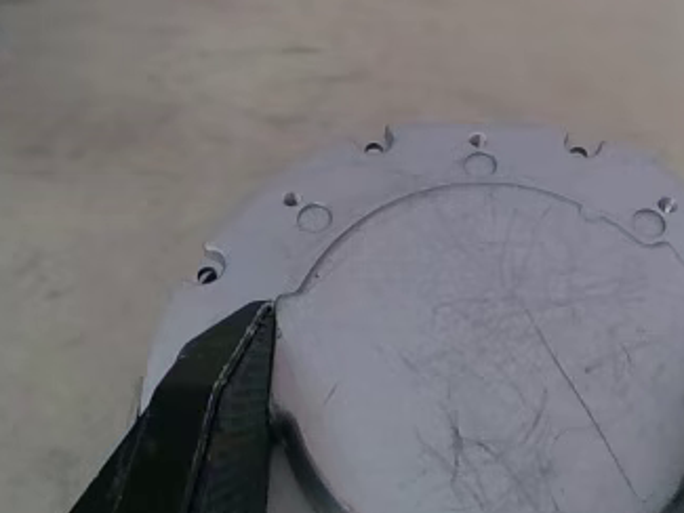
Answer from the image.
<question>Which would the camera see as farther away: the surface at (443,118) or the surface at (224,257)?</question>
<answer>the surface at (443,118)</answer>
<question>how far is it the surface at (224,257) to the surface at (167,175)
[meters]</question>
<answer>about 0.064 m</answer>
<question>distance camera the surface at (287,463)
[meters]</question>
<answer>about 0.101 m</answer>
